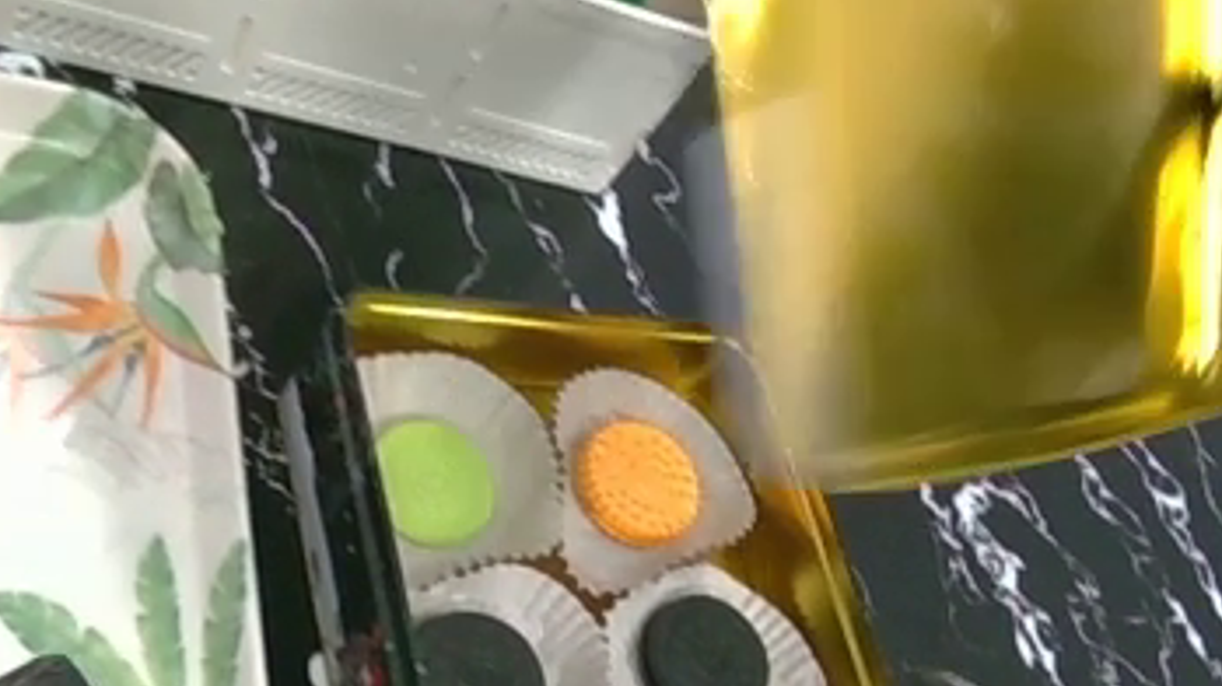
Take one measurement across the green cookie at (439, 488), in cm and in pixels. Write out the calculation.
Actual span ≈ 4.4 cm
Endpoints: (425, 420), (452, 546)
Span in the image = √((452 − 425)² + (546 − 420)²) = 129 px
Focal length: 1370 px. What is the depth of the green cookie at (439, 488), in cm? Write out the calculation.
Depth = focal length × actual span / span in the image = 1370 × 4.4 / 129 = 46.7 cm
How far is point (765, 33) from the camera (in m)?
0.25
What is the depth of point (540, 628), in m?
0.44
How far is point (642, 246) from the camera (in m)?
0.56
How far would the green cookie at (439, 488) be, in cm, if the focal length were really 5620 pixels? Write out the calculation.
Depth = focal length × actual span / span in the image = 5620 × 4.4 / 129 = 191.7 cm
